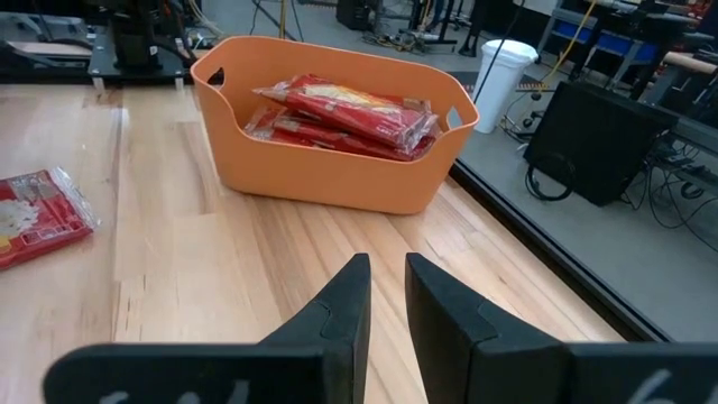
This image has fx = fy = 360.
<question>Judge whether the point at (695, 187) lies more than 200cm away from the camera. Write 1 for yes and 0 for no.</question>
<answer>1</answer>
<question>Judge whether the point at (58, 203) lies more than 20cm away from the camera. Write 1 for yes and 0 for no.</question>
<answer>1</answer>
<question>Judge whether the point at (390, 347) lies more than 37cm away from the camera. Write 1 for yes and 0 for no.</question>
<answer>0</answer>
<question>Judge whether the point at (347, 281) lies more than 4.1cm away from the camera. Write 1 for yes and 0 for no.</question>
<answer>1</answer>
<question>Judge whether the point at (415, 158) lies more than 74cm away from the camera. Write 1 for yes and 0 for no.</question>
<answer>0</answer>
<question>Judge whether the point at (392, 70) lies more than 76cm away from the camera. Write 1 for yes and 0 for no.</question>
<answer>0</answer>
